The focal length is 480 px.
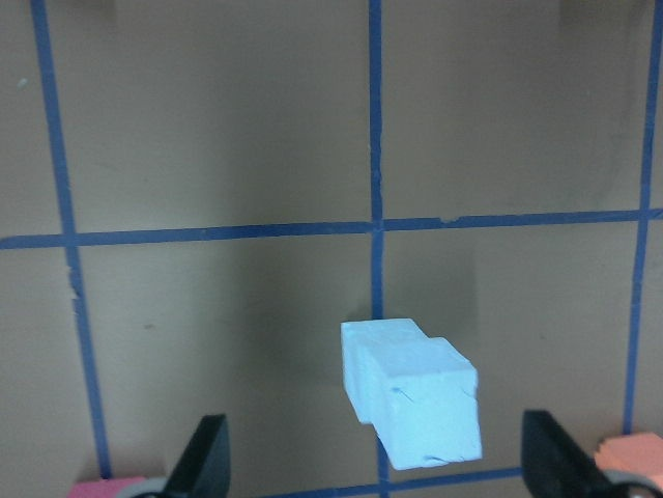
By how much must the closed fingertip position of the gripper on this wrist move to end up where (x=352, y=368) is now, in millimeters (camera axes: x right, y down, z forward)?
(2, 35, 217)

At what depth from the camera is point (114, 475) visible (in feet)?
1.32

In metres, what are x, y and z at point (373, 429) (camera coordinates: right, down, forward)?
(0.035, 0.158, 0.426)

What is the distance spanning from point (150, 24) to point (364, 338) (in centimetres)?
27.8

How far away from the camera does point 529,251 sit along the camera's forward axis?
0.41 meters

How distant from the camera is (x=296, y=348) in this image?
40.3 cm

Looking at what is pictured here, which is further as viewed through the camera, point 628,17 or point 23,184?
point 628,17

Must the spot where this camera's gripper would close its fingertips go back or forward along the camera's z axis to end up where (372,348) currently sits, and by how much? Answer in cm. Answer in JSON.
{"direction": "forward", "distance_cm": 18.6}

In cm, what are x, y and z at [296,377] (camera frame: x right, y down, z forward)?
(-3.2, 10.7, 40.8)

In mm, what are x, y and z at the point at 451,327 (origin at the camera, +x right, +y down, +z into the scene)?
(102, 66, 418)

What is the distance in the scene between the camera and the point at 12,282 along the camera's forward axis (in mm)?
363

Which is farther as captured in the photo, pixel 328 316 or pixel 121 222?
pixel 328 316

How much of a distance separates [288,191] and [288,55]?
0.10m

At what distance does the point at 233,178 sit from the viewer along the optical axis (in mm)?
372

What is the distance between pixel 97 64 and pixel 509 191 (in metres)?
0.33

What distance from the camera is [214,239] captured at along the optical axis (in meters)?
0.38

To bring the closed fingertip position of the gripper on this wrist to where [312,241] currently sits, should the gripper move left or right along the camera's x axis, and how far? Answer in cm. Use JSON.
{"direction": "left", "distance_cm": 3.0}

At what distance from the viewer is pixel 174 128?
35.9 cm

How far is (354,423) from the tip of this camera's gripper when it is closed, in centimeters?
27.9

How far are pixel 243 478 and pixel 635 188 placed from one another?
0.42m

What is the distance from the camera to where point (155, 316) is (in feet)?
1.26

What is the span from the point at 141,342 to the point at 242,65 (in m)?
0.23

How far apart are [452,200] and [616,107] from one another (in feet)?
0.53

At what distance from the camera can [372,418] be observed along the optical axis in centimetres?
34.3
